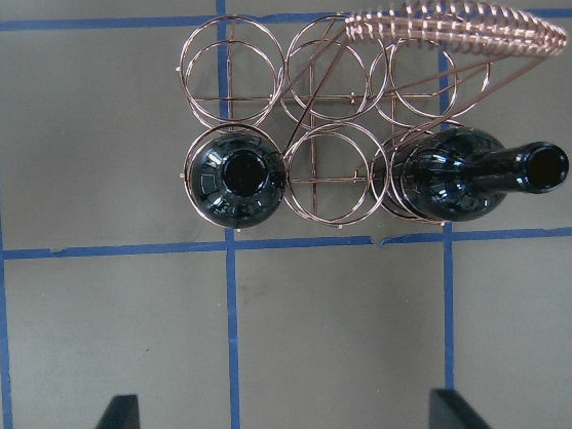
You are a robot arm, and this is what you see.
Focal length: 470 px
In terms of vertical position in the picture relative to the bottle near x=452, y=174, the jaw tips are further down.
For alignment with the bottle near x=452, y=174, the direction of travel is right.
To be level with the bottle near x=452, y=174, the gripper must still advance 19.0 centimetres.
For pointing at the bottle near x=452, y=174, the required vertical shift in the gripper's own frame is up.
